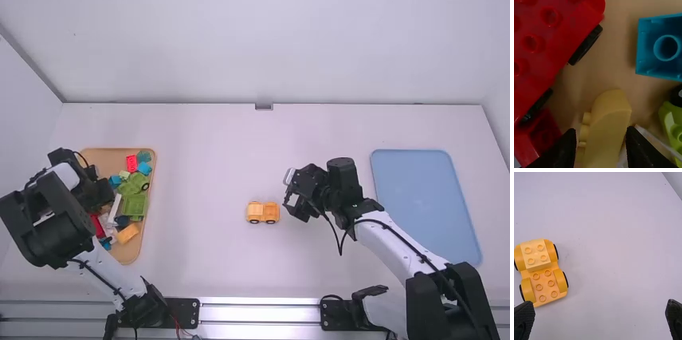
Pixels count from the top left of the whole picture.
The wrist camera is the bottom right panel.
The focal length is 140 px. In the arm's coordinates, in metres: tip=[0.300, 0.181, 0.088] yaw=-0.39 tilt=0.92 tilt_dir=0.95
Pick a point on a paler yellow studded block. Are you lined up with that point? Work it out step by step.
Paler yellow studded block: pixel (535, 255)
Where the gripper would land if lowered straight down: (575, 315)
Gap right in the image: about -0.063 m
Gap up in the image: about 0.071 m
Image right, in the arm's axes = (cos(yaw), sin(yaw)) = (cos(-0.39), sin(-0.39)) = (0.925, -0.380)
Image up, in the arm's axes = (-sin(yaw), cos(yaw)) = (0.380, 0.925)
Move = gap right * image right + gap up * image up = -0.063 * (0.925, -0.380) + 0.071 * (0.380, 0.925) = (-0.031, 0.090) m
Target = tip + move = (0.300, 0.181) + (-0.031, 0.090) = (0.269, 0.271) m
Distance to move = sqrt((-0.031)^2 + 0.090^2) = 0.095 m
Lined up (within 0.02 m)? 0.095 >= 0.02, so no
